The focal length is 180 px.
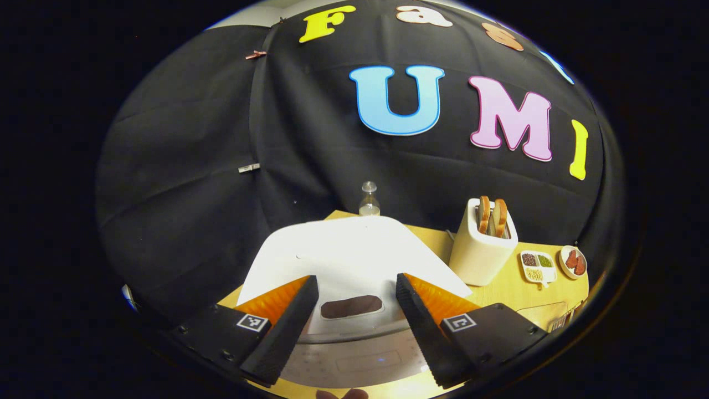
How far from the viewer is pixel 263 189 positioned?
31.64 inches

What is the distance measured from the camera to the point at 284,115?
0.63 m

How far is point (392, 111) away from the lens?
501 millimetres

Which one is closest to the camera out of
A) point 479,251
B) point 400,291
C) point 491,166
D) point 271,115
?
point 400,291

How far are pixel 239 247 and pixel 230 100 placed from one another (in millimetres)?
814

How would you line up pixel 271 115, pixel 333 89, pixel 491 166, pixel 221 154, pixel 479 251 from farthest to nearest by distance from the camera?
pixel 271 115 > pixel 221 154 > pixel 333 89 > pixel 491 166 > pixel 479 251

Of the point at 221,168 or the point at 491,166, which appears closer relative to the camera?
the point at 491,166

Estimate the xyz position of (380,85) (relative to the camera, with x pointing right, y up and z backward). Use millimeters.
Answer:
(86, 443, -468)

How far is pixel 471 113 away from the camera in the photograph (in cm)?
40.5

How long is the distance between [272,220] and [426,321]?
93.3 cm

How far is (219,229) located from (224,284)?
0.35 m

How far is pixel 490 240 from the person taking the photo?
0.27m

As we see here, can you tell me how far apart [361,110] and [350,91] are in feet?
0.31

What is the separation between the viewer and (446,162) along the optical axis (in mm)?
515

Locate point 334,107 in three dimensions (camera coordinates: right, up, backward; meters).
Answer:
(-0.074, 0.391, -0.559)

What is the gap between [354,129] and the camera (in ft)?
1.89

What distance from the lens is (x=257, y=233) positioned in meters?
0.83

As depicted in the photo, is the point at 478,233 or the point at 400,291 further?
the point at 478,233

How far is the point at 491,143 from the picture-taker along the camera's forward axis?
0.42 metres

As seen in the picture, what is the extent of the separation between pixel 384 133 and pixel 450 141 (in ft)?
0.73

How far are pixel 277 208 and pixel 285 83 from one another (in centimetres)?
68.9

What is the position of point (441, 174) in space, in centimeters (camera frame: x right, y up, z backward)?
(29.2, 10.5, -54.1)
